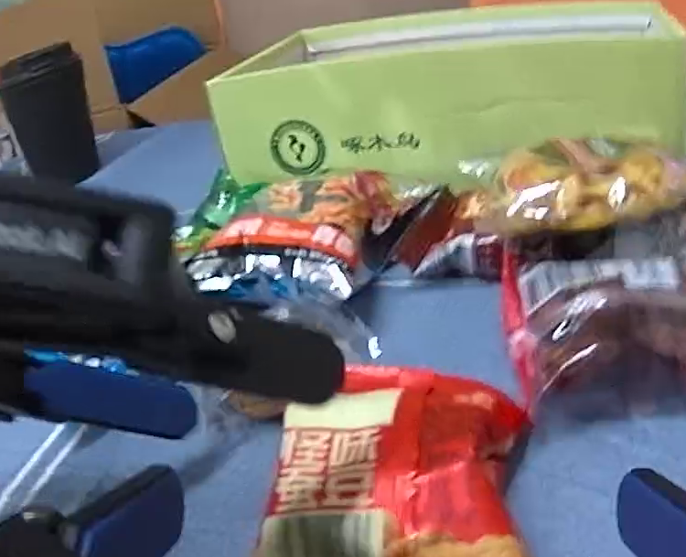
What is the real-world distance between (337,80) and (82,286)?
11.65 inches

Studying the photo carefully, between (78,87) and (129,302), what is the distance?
0.532m

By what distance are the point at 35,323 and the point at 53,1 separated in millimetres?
709

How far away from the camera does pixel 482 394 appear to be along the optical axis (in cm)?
20.7

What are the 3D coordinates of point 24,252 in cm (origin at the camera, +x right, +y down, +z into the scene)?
(-5.2, -0.5, 10.2)

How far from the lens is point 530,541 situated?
0.179 m

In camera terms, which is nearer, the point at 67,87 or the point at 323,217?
the point at 323,217

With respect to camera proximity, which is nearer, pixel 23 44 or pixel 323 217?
pixel 323 217

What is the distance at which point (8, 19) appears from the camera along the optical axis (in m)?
0.700

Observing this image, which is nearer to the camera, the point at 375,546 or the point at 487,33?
the point at 375,546

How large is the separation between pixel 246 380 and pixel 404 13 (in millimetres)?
883

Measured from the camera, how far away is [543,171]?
271 mm

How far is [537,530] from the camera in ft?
0.599

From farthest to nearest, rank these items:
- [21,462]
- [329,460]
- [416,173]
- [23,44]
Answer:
[23,44]
[416,173]
[21,462]
[329,460]

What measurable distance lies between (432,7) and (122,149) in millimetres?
502

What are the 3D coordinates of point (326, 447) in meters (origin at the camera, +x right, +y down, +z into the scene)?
(-0.005, 0.047, 0.186)

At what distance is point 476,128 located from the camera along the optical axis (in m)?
0.364

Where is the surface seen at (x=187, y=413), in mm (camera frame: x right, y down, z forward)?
(-53, 45, 223)

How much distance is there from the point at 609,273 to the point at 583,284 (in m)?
0.012

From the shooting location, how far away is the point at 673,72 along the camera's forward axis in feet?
1.022

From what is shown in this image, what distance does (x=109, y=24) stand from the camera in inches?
39.82

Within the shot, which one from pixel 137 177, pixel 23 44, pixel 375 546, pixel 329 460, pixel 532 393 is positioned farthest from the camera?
pixel 23 44

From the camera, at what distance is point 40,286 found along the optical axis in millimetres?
101
